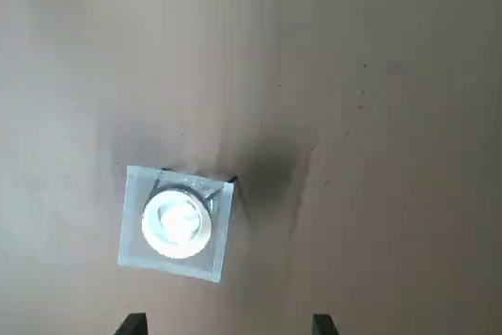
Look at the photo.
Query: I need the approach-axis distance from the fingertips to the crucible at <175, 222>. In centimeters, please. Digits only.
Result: 27.2
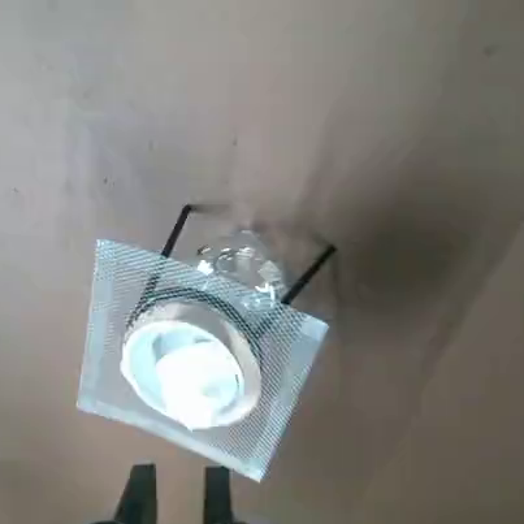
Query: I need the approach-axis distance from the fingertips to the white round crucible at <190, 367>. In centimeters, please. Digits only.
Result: 12.8
